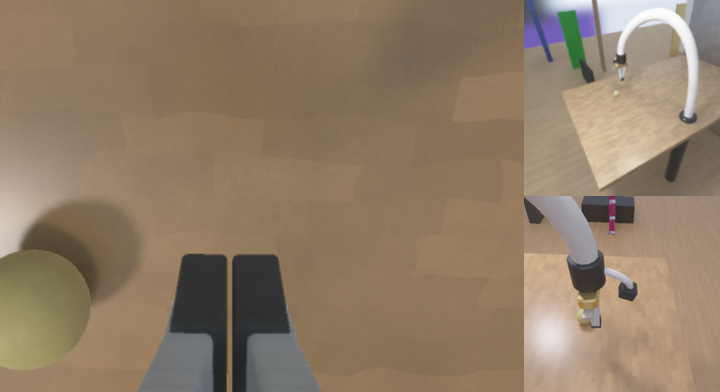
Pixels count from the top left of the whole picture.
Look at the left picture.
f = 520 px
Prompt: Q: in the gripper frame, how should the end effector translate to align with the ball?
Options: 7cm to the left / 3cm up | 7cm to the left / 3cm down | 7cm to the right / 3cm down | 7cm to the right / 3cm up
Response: 7cm to the left / 3cm down

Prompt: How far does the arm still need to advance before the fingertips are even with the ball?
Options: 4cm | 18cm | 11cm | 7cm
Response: 4cm

